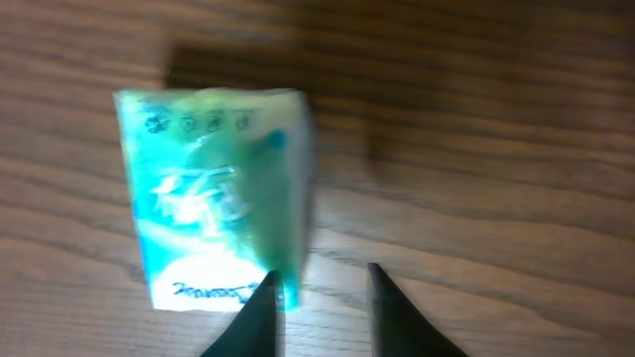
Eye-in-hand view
Please say distance from gripper finger tip until the packet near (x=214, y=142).
[a] 92mm [b] 30mm [c] 17mm [d] 52mm
d
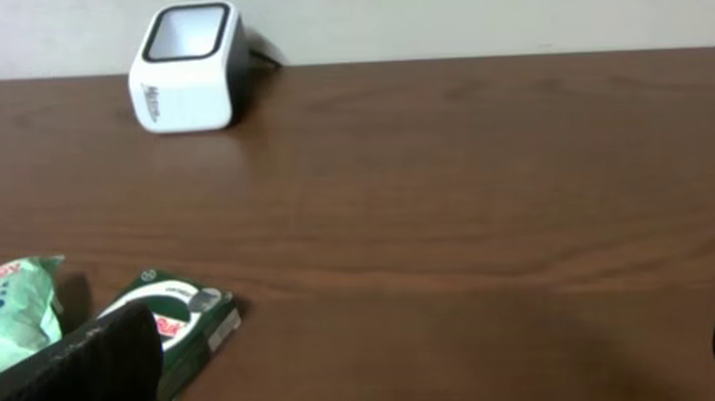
Please say distance from gripper finger tip until the dark green Zam-Buk ointment box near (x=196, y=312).
[a] 229mm [b] 153mm [c] 102mm
a
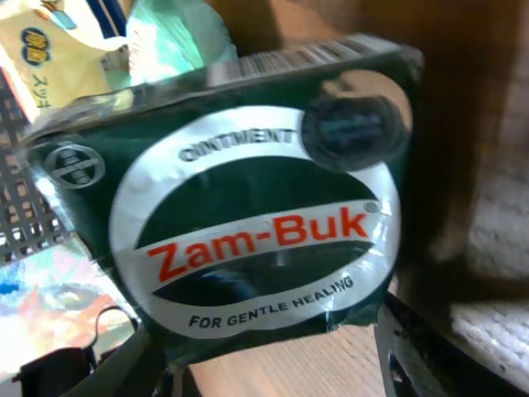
Please say distance from gripper finger tip until the small barcode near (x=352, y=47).
[a] 70mm [b] 116mm
a
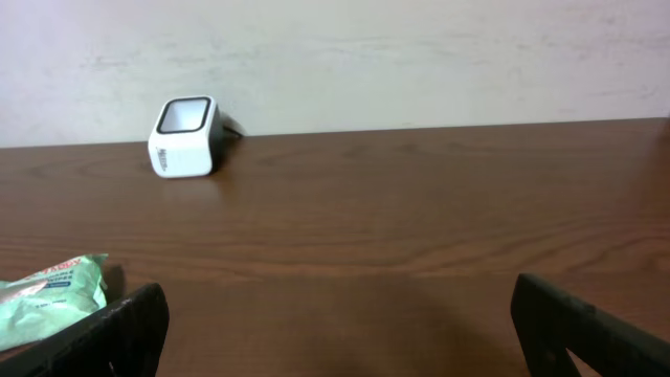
Please say distance from gripper finger tip until the pale green packet.
[a] 166mm [b] 533mm [c] 297mm [d] 92mm
c
